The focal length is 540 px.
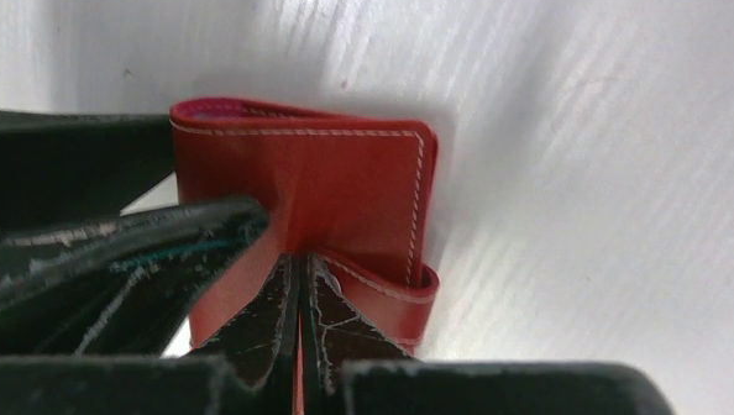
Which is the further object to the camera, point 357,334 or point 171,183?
point 171,183

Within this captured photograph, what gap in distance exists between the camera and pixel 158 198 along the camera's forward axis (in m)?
0.173

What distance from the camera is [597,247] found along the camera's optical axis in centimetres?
15.2

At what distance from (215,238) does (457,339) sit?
0.087m

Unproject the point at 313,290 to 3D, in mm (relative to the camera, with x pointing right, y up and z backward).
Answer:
(-11, -17, -111)

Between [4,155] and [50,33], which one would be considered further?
[50,33]

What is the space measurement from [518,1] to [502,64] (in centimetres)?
1.5

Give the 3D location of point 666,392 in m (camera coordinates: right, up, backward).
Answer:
(0.086, -0.054, -0.166)

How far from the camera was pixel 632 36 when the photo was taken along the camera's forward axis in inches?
5.10

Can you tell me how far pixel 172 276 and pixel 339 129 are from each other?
0.184 ft

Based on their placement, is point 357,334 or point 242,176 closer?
point 357,334

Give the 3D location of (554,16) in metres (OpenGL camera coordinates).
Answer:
(0.044, 0.045, -0.131)

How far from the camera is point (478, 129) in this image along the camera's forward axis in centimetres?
14.5

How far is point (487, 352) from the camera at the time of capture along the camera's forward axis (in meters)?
0.173

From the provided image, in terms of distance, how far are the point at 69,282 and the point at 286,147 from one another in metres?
0.062

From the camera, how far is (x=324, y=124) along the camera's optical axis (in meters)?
0.140

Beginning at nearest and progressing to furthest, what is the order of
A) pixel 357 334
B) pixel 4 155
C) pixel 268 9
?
pixel 357 334 → pixel 4 155 → pixel 268 9

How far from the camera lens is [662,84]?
0.435 feet

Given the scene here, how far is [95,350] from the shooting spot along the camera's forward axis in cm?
11.8

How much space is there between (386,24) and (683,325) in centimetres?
11.5

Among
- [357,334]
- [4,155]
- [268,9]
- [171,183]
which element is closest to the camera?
[357,334]

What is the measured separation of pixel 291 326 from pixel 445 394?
0.203ft

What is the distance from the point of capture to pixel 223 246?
0.433 feet
